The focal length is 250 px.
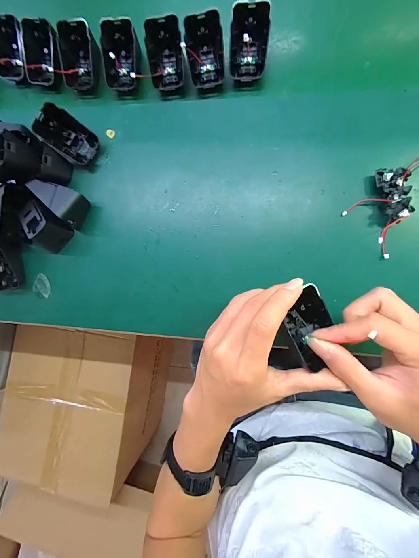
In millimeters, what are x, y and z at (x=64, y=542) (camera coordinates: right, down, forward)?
(-502, 915, 853)

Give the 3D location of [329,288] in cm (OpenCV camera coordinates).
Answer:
(13.6, 1.1, 27.9)

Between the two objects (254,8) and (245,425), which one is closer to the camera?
(254,8)

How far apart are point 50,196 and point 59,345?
531 millimetres

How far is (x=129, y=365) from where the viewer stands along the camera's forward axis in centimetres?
64.8

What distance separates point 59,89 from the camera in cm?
34.1

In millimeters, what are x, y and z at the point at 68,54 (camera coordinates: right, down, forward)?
(-181, -291, 318)

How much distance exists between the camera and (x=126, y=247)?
1.043 feet

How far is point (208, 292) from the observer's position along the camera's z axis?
29.9 cm

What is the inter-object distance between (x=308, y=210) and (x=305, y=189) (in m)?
0.025

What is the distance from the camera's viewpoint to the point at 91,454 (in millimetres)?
659

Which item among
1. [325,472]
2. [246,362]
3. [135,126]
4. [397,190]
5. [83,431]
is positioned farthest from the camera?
[83,431]

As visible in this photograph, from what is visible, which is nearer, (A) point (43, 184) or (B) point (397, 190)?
(B) point (397, 190)

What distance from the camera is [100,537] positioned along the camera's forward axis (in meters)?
0.922

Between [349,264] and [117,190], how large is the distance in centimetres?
29.6

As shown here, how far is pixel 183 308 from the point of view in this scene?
29.9 cm

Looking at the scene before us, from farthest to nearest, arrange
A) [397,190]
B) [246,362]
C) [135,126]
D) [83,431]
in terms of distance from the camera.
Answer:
[83,431]
[135,126]
[397,190]
[246,362]

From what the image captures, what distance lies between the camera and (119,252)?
31.8 centimetres

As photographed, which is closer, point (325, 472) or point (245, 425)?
point (325, 472)

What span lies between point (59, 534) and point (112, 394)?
667 mm

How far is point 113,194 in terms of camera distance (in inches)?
12.60

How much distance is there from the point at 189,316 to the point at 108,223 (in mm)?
162

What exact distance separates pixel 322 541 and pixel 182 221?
0.367 metres
